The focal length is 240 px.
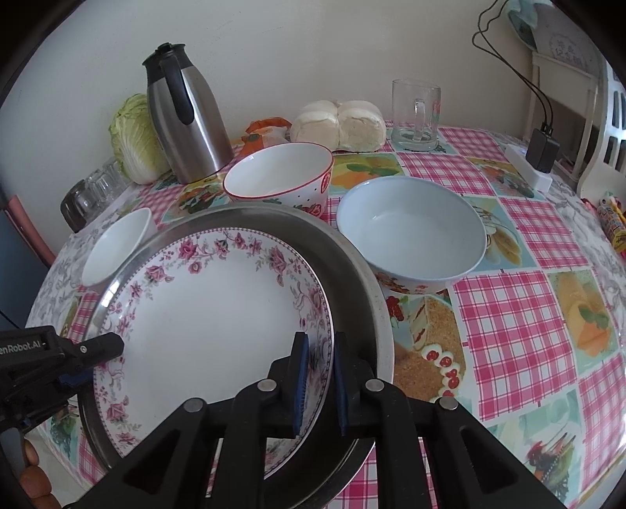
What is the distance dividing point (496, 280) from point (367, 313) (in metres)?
0.15

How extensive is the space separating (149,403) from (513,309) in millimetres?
299

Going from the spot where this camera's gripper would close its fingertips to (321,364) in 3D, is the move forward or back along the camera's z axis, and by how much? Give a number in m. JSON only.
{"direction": "back", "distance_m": 0.019}

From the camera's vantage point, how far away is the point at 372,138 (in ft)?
1.04

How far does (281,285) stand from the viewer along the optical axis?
6.17 inches

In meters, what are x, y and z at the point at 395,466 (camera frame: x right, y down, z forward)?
(0.020, 0.048, 0.044)

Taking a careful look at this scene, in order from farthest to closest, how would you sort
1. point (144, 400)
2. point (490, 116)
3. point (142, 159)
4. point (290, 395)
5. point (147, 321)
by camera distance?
point (490, 116) > point (142, 159) > point (147, 321) > point (144, 400) > point (290, 395)

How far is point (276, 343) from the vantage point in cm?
14.4

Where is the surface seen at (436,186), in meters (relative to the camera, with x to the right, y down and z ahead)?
(0.105, -0.079, 0.184)

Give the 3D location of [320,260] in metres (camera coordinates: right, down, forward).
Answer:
(0.002, -0.010, 0.147)

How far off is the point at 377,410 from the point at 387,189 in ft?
0.59

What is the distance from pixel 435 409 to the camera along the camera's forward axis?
66mm

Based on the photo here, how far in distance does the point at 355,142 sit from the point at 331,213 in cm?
15.8

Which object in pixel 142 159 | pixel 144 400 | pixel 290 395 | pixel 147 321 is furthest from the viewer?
pixel 142 159

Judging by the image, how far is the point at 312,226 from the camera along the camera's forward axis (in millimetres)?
160

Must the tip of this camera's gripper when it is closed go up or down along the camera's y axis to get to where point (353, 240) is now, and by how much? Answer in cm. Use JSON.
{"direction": "up", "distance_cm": 6.3}

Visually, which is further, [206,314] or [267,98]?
[267,98]

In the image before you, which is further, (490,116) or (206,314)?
(490,116)

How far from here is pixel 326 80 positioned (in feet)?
1.31

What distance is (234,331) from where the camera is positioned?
0.16 m

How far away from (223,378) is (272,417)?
9.3cm

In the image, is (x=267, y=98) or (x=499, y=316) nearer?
(x=499, y=316)

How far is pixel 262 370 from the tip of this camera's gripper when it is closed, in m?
0.04

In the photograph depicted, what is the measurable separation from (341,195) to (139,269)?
0.23m

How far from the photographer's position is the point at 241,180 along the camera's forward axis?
0.24m

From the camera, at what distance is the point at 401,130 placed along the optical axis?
328mm

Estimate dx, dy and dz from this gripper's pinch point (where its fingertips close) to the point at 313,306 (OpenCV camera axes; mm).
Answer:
(-3, -20, 3)
